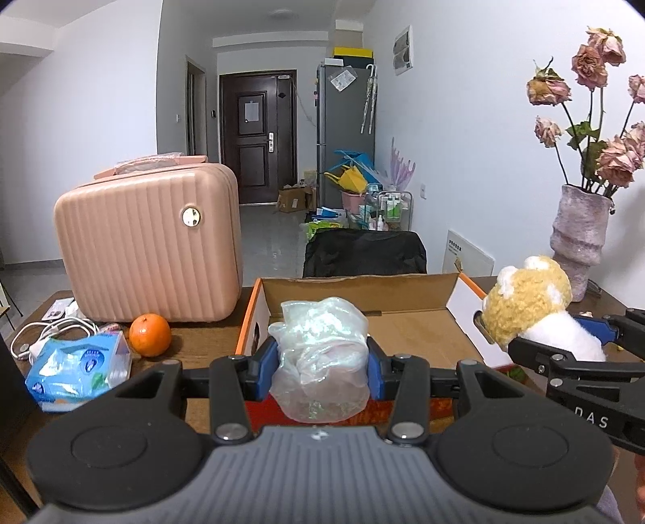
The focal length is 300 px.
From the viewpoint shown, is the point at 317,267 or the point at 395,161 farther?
the point at 395,161

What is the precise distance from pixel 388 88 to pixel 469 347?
246.2 cm

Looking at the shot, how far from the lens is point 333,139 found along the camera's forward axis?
271.9cm

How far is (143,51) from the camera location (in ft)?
5.696

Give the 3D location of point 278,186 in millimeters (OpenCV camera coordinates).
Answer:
(-660, -1301, 4570)

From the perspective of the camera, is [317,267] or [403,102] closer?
[317,267]

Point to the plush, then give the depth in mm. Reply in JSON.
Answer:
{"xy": [531, 306], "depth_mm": 162}

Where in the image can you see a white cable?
(48, 330)

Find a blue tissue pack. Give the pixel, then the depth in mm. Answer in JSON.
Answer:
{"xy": [76, 367], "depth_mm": 254}

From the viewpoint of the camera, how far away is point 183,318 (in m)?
0.423

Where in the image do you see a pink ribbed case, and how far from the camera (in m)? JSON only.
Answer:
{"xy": [148, 241], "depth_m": 0.367}

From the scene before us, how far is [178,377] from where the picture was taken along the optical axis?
0.282 feet

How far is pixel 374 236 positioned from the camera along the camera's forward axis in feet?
4.031

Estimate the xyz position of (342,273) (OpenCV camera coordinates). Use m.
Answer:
(0.088, 0.014, 1.260)

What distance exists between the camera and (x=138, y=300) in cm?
40.1

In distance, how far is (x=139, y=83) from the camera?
73.41 inches

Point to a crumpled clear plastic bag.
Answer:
(320, 355)

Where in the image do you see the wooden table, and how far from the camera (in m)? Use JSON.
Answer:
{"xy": [201, 346], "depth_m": 0.398}

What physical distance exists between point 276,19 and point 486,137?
3417mm

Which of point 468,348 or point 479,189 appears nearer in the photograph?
point 468,348

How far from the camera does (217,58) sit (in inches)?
139.42

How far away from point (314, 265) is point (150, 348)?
0.887 metres

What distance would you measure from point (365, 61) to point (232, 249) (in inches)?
115.06
